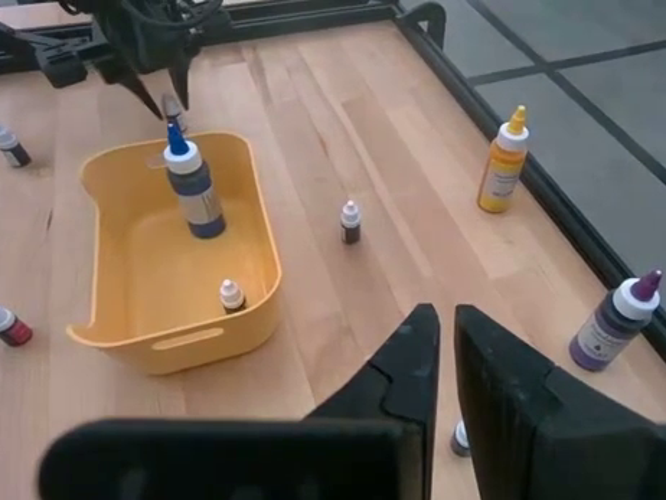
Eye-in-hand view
Input: What side-to-side motion aligns the claw with the small bottle seen at (2, 323)? Answer in mm. No need to be exact.
Output: left: 313 mm
Input: Distance from the end of the fingers to the yellow bottle seen at (508, 146), please. Answer in mm. No need to be exact.
Output: 363 mm
Input: How far does the camera sit from the small bottle seen at (2, 323)? Answer in mm. No need to be exact.
Output: 357 mm
